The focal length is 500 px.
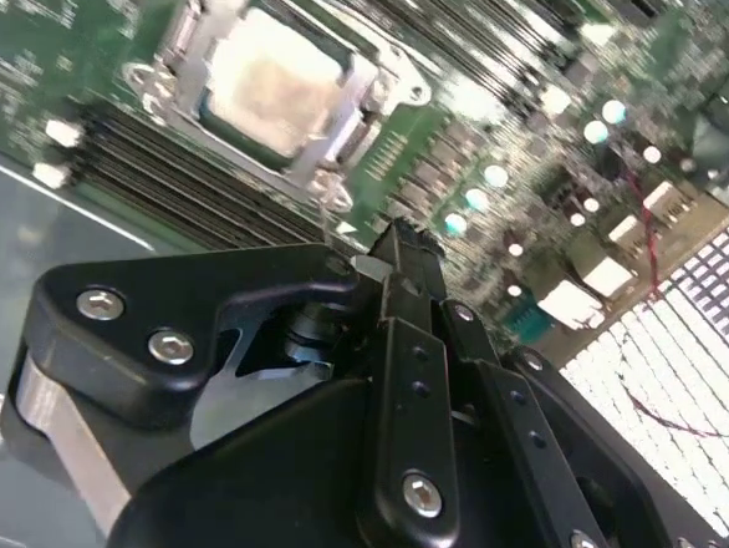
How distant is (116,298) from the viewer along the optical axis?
73 mm

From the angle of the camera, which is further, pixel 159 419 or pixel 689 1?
pixel 689 1

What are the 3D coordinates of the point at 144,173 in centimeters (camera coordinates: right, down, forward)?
(-9.4, -4.3, 21.3)

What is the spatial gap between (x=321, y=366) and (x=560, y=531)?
0.06m

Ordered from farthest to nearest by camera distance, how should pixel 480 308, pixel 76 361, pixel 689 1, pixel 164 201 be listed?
pixel 480 308 → pixel 164 201 → pixel 689 1 → pixel 76 361

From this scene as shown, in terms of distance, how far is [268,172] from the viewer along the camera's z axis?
20.9cm

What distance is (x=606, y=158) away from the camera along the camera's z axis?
198mm

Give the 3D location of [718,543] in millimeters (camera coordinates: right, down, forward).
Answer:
(61, 46, 82)

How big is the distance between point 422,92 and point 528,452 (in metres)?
0.15

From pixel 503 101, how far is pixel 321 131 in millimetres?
71

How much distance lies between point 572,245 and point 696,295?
5.5cm

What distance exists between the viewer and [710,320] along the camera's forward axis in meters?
0.17

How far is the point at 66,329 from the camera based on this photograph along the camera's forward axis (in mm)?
65

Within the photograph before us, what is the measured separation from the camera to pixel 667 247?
0.20m

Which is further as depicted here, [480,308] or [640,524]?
[480,308]

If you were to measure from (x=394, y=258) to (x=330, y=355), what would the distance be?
3.8 cm

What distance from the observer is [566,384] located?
0.373 ft

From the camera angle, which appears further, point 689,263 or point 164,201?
point 164,201

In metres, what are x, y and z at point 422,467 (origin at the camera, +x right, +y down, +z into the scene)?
(0.008, 0.026, 0.066)

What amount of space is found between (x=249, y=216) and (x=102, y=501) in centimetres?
16.7

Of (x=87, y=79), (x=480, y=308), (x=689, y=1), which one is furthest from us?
(x=480, y=308)

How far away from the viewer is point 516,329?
0.797 feet

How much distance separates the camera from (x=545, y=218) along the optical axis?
0.22m
